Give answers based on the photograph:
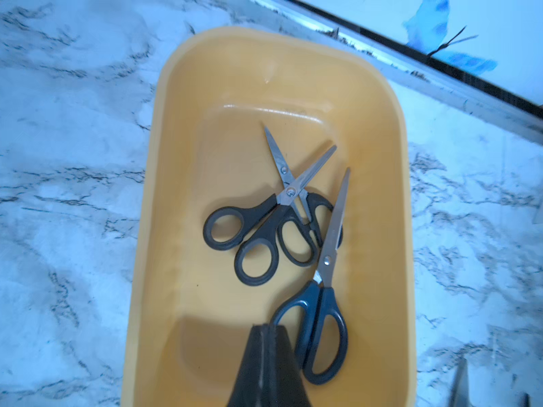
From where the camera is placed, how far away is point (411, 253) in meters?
0.154

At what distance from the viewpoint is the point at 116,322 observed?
0.532 feet

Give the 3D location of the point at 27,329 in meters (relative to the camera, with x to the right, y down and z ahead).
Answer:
(-0.167, 0.080, 0.149)

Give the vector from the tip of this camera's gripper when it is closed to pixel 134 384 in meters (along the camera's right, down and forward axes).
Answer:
(-0.064, 0.030, 0.012)

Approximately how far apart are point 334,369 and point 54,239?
0.228 m

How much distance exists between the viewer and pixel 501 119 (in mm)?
297

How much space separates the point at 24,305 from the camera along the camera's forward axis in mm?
151

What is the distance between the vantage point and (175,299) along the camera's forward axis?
17.0 cm

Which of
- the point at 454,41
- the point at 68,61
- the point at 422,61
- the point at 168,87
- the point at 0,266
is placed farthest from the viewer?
the point at 422,61

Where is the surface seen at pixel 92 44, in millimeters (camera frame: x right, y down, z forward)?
(-147, -122, 185)

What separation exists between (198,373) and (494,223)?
0.329m

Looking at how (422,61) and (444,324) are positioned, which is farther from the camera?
(422,61)

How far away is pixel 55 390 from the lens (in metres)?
0.148

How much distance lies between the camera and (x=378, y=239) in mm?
177

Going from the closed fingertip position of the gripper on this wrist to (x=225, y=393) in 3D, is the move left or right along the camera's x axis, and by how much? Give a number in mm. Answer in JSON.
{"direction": "left", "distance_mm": 32}

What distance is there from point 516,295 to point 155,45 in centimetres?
42.9

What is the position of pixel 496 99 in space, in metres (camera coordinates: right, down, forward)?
(0.298, -0.129, 0.313)

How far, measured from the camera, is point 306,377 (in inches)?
6.88

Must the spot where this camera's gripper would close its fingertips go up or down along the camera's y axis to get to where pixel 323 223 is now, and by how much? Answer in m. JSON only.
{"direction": "up", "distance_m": 0.035}

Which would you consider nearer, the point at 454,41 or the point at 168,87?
the point at 168,87

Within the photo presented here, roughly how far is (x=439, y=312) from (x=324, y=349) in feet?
0.416

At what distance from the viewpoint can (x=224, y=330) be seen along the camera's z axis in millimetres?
176

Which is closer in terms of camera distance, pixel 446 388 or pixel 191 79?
pixel 191 79

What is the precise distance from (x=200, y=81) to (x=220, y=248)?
11.7cm

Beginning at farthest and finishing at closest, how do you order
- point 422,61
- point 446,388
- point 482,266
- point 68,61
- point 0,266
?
1. point 422,61
2. point 482,266
3. point 446,388
4. point 68,61
5. point 0,266

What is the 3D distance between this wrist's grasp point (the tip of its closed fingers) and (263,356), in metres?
0.018

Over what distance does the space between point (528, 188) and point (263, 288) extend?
334 mm
